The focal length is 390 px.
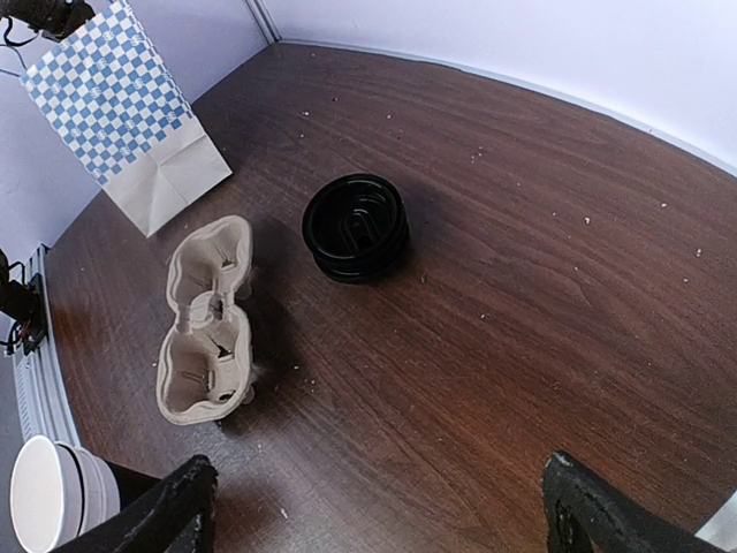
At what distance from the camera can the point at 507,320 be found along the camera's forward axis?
0.295m

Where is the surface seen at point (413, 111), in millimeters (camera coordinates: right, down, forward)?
(51, -207, 468)

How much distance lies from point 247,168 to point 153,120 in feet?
0.495

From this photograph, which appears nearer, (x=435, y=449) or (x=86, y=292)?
(x=435, y=449)

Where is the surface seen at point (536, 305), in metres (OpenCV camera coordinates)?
(0.129, 0.026, 0.294)

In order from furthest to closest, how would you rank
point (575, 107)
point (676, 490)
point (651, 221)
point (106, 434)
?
point (575, 107), point (106, 434), point (651, 221), point (676, 490)

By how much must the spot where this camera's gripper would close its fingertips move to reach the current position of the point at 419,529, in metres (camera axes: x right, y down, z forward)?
(0.030, 0.123, 0.139)

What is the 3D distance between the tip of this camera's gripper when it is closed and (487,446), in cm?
18.9

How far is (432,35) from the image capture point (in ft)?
1.673

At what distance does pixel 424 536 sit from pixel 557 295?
0.688 ft

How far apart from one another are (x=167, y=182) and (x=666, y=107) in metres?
0.616

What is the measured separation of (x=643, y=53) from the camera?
304mm

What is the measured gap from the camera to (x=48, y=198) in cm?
61.3

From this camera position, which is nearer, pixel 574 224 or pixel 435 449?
pixel 435 449

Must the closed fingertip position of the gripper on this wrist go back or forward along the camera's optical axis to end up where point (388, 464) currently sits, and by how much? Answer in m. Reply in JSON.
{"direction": "forward", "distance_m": 0.171}

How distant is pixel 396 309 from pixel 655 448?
0.237 m

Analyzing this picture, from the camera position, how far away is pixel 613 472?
8.29 inches

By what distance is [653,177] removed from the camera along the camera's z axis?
0.318 m

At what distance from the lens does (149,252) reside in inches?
19.01

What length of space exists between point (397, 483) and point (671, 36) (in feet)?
1.583

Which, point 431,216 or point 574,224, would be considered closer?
point 574,224

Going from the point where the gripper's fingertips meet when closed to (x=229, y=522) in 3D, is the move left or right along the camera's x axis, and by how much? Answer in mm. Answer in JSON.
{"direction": "left", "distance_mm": 122}

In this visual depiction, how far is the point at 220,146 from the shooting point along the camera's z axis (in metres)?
0.568

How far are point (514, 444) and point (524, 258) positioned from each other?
0.154 m

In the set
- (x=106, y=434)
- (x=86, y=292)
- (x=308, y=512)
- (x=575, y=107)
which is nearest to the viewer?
(x=308, y=512)

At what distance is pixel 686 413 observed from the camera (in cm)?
21.0

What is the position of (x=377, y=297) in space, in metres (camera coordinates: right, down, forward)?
(0.003, 0.021, 0.341)
